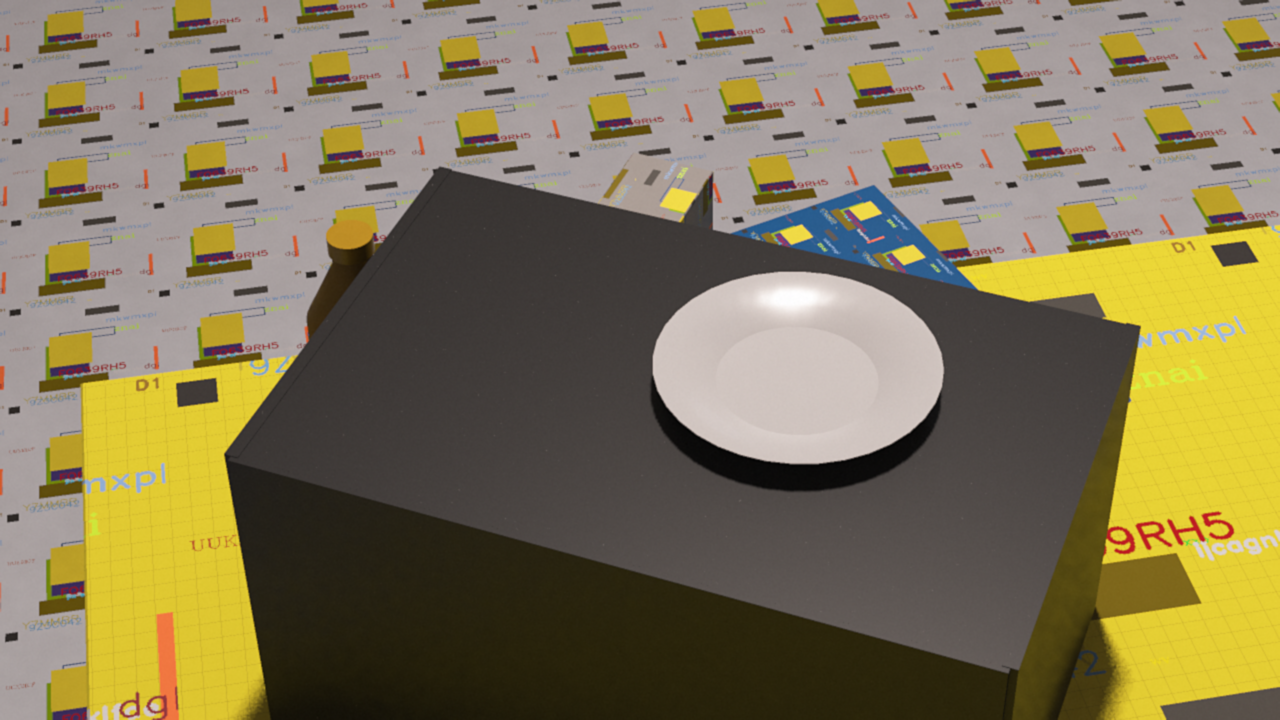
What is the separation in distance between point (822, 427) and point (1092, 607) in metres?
0.31

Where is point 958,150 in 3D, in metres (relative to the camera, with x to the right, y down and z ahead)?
(0.419, -0.276, 3.153)

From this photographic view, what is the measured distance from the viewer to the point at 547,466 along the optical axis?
1.33 meters

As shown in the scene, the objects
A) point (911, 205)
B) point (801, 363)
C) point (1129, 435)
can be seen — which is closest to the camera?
point (801, 363)

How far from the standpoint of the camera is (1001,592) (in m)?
1.26

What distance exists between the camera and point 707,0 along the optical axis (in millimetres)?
3433

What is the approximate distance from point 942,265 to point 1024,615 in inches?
19.43

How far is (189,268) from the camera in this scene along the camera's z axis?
2.99 metres

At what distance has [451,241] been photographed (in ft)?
4.88

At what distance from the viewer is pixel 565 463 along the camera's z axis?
133.5cm

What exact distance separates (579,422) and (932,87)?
1993 mm

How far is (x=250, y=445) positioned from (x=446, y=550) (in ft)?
0.43

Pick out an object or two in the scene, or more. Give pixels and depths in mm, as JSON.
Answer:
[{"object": "plate", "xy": [798, 367], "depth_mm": 1387}]

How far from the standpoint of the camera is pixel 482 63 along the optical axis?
10.894 ft

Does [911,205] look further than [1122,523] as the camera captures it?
Yes

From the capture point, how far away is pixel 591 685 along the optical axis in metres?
1.35

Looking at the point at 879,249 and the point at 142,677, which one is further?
the point at 879,249

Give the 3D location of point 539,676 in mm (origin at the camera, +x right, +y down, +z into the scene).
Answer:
(-57, 180, 1359)
